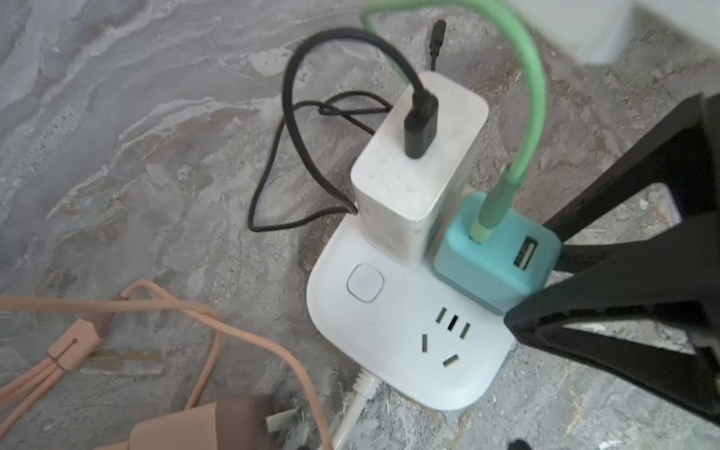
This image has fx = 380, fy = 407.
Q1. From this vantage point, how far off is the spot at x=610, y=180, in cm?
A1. The depth of the spot at x=610, y=180 is 12.4cm.

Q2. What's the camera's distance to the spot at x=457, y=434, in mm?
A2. Looking through the camera, the spot at x=457, y=434 is about 182mm away.

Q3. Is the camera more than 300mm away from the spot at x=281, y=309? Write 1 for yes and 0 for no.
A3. 0

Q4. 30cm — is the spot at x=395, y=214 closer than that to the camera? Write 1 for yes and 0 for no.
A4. 1

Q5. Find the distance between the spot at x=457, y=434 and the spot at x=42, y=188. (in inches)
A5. The distance separating the spot at x=457, y=434 and the spot at x=42, y=188 is roughly 10.4in.

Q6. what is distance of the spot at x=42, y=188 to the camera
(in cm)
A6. Measured from the camera, the spot at x=42, y=188 is 24.7cm away.

